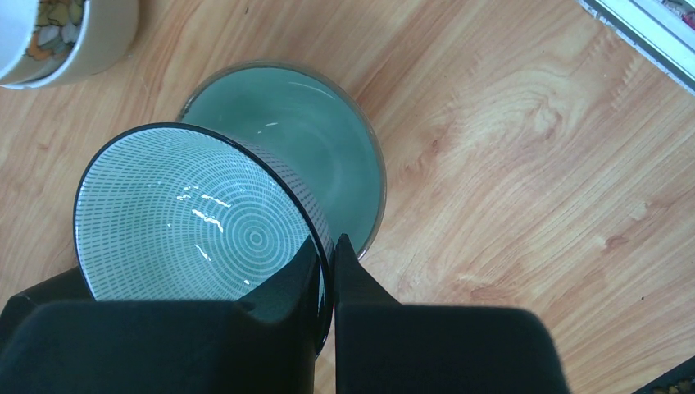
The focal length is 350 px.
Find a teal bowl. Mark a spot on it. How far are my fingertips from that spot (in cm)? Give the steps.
Where the fingertips would meet: at (330, 241), depth ≈ 14.9 cm
Teal bowl: at (269, 103), depth ≈ 18.3 cm
Ahead = object depth - fingertip depth = 18.3 - 14.9 = 3.4 cm
Right of the fingertips ≈ -3.3 cm
Down from the fingertips ≈ -6.7 cm
Total distance = sqrt(ahead^2 + right^2 + down^2) = sqrt(3.4^2 + (-3.3)^2 + (-6.7)^2) = 8.2 cm
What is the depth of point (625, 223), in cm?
20.3
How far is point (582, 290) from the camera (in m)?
0.22
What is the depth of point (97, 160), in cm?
12.9
